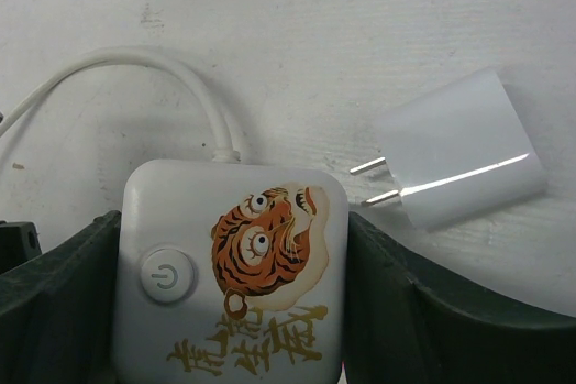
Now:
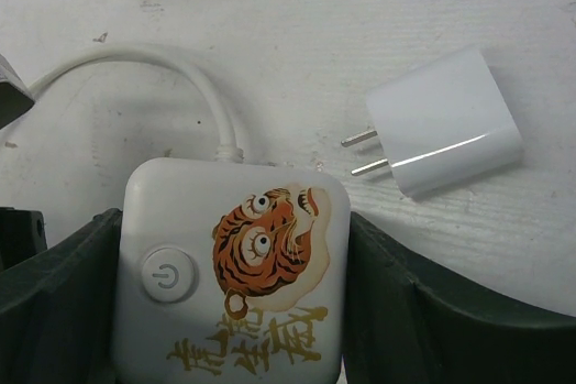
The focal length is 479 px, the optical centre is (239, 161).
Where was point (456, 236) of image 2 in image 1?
[475, 269]
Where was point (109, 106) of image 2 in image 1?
[112, 126]
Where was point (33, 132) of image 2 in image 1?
[38, 152]
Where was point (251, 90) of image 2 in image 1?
[255, 111]
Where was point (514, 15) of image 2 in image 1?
[536, 28]
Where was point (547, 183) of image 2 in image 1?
[575, 213]
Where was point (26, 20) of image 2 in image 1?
[29, 37]
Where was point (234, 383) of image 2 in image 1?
moved
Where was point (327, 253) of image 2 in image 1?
moved
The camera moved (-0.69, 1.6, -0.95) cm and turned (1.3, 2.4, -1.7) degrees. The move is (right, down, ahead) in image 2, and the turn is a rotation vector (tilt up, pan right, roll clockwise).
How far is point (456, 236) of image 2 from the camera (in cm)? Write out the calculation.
Same point in image 1: (475, 269)
Lens distortion: small
Without the rotation = (475, 269) rotated by (-1.3, -2.4, 1.7) degrees = (448, 285)
Parallax in y = 285 − 236 = 49 px
Pixels from centre = 285 − 161 = 124 px
Depth = (focal length × move down − pixels from centre × move ahead) / parallax = (479 × 1.6 − 124 × (-0.95)) / 49 = (766.4 − (-117.8)) / 49 = 884.2 / 49 = 18.0 cm
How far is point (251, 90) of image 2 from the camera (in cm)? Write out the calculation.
Same point in image 1: (255, 111)
Lens distortion: small
Without the rotation = (255, 111) rotated by (-1.3, -2.4, 1.7) degrees = (236, 122)
Parallax in y = 122 − 90 = 32 px
Pixels from centre = 122 − 161 = -39 px
Depth = (focal length × move down − pixels from centre × move ahead) / parallax = (479 × 1.6 − (-39) × (-0.95)) / 32 = (766.4 − 37.05) / 32 = 729.35 / 32 = 22.8 cm
